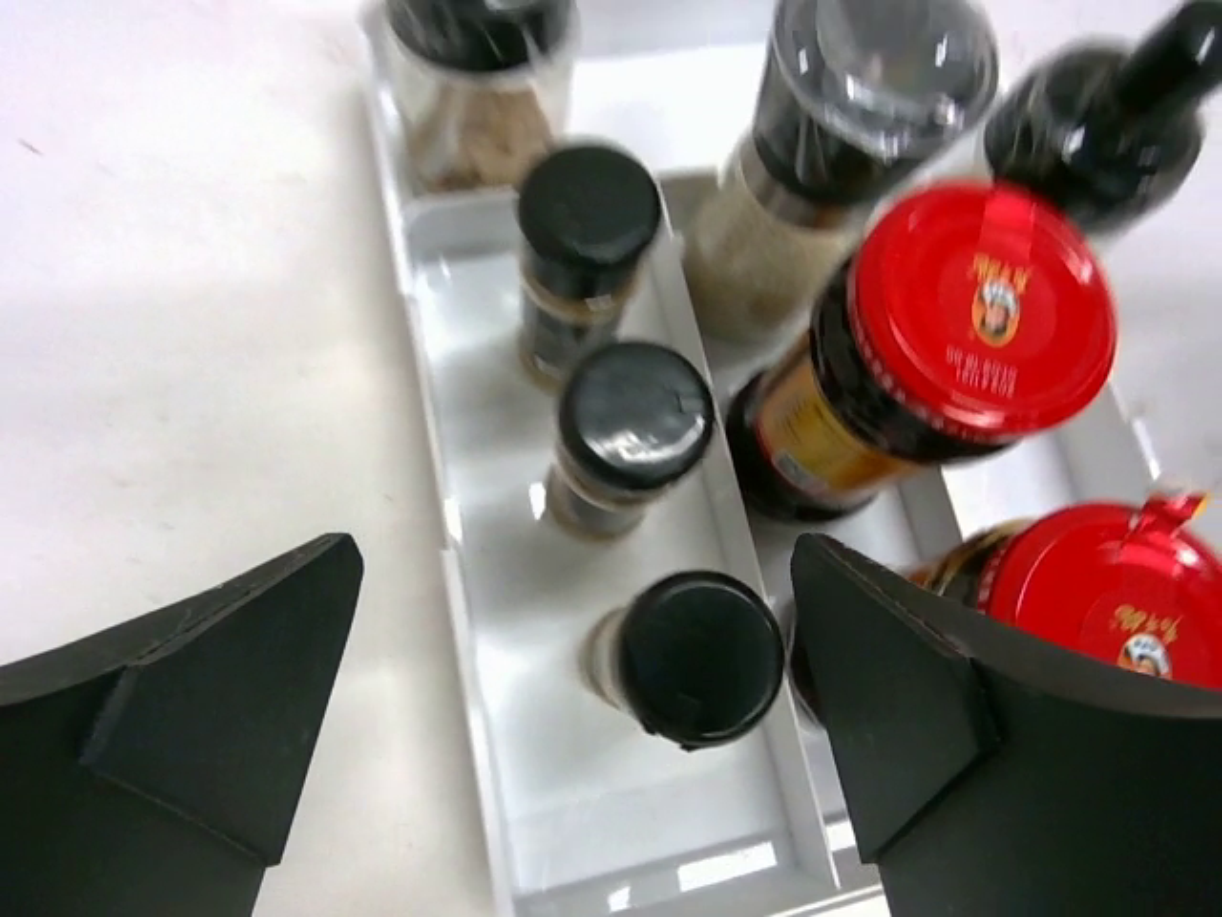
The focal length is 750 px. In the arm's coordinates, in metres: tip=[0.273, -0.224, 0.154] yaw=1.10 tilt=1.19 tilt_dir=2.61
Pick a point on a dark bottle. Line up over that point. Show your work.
Dark bottle: at (1108, 115)
Going straight down, the gripper lands at: (535, 623)
Error right in the picture ≈ 0.156 m
Error up in the picture ≈ 0.132 m
Picture right, in the arm's axes = (cos(yaw), sin(yaw)) = (cos(1.10), sin(1.10)) = (0.454, 0.891)
Picture up, in the arm's axes = (-sin(yaw), cos(yaw)) = (-0.891, 0.454)
Move = error right × picture right + error up × picture up = 0.156 × (0.454, 0.891) + 0.132 × (-0.891, 0.454) = (-0.047, 0.199) m
Goal = tip + move = (0.273, -0.224) + (-0.047, 0.199) = (0.226, -0.025) m
Distance to move = √((-0.047)² + 0.199²) = 0.204 m
Lined up before moving (within 0.02 m)? 0.204 ≥ 0.02, so no
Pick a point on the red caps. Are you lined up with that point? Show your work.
Red caps: at (980, 306)
Going straight down, the gripper lands at: (535, 623)
Error right in the picture ≈ 0.095 m
Error up in the picture ≈ 0.058 m
Picture right, in the arm's axes = (cos(yaw), sin(yaw)) = (cos(1.10), sin(1.10)) = (0.454, 0.891)
Picture up, in the arm's axes = (-sin(yaw), cos(yaw)) = (-0.891, 0.454)
Move = error right × picture right + error up × picture up = 0.095 × (0.454, 0.891) + 0.058 × (-0.891, 0.454) = (-0.009, 0.111) m
Goal = tip + move = (0.273, -0.224) + (-0.009, 0.111) = (0.264, -0.113) m
Distance to move = √((-0.009)² + 0.111²) = 0.111 m
Lined up (within 0.02 m)? 0.111 ≥ 0.02, so no
